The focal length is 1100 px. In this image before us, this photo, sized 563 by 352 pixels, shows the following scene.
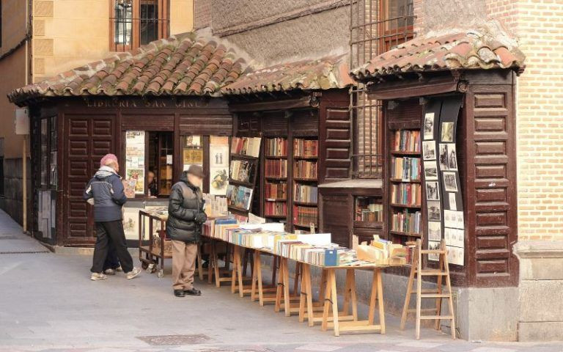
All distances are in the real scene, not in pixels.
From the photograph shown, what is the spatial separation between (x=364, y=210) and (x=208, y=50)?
760cm

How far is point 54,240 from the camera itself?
2212cm

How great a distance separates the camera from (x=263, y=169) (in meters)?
19.9

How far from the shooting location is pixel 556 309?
43.2ft

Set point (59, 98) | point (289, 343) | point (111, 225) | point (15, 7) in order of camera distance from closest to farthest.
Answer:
point (289, 343) < point (111, 225) < point (59, 98) < point (15, 7)

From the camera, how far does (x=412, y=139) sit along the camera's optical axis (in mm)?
14602

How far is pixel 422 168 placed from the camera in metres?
13.9

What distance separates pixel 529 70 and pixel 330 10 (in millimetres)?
5691

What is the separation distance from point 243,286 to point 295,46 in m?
4.88

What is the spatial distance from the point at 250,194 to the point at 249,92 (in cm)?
184

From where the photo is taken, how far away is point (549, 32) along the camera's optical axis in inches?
521

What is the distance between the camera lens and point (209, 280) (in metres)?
17.7

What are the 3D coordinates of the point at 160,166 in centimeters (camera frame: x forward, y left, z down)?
(2222, 245, -18)

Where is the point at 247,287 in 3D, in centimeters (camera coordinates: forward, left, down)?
(1680, 52, 169)

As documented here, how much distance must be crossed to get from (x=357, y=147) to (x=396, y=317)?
383 cm

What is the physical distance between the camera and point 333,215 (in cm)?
1719

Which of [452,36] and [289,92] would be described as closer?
[452,36]

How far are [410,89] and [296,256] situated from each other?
8.48ft

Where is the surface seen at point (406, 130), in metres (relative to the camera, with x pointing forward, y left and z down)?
(14.80, -1.68, -0.61)

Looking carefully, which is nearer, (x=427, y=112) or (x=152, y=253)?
(x=427, y=112)

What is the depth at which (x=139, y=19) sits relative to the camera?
24125mm

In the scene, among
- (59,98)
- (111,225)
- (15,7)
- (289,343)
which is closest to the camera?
(289,343)

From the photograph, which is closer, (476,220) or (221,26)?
(476,220)
